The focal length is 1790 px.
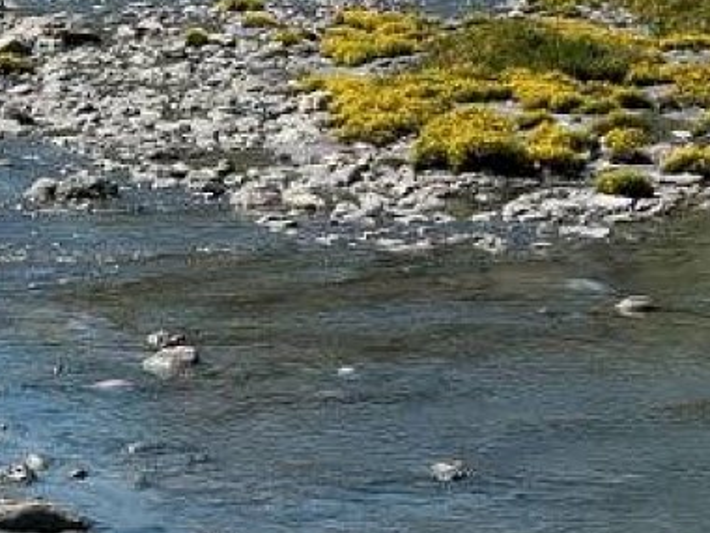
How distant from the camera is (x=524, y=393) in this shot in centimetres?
1950

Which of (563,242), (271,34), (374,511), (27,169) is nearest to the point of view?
(374,511)

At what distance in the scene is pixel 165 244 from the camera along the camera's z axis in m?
26.5

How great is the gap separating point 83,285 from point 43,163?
27.4ft

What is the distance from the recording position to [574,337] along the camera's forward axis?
70.3ft

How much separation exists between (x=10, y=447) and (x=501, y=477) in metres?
4.96

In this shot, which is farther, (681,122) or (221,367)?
(681,122)

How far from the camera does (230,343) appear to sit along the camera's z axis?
855 inches

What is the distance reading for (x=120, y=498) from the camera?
16804mm

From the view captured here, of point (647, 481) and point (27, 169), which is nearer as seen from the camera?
point (647, 481)

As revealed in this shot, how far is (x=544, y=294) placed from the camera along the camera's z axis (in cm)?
2317

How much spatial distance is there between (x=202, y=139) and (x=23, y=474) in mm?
17076

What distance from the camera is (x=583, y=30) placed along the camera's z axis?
1687 inches

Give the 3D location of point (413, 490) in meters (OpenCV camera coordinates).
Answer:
(0.55, 2.09, 16.74)

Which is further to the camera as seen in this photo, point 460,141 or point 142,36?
point 142,36

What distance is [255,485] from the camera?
55.8 feet

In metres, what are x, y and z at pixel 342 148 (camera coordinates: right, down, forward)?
(-0.22, -2.13, 32.42)

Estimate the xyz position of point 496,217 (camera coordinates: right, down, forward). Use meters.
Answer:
(2.15, -0.74, 27.28)

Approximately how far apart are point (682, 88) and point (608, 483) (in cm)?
2080

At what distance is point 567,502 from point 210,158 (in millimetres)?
17048

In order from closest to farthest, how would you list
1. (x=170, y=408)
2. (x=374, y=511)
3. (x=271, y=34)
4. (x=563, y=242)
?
(x=374, y=511) → (x=170, y=408) → (x=563, y=242) → (x=271, y=34)

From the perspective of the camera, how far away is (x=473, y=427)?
1849 centimetres

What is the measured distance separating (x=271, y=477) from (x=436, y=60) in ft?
80.3
